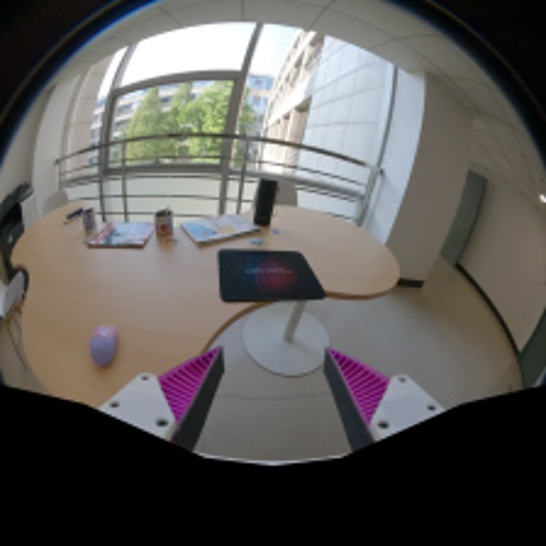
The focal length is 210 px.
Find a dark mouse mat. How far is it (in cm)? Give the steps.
Position in the image: (271, 274)
Edge pixels: (220, 275), (313, 275)
Apparent size = 313 - 220 = 93 px
Physical size ≈ 28.6 cm
Distance from the camera = focal length × physical size / apparent size = 210 × 28.6 / 93 = 64.6 cm
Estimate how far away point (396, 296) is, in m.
2.017
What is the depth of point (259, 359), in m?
1.192
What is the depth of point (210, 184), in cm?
189.4
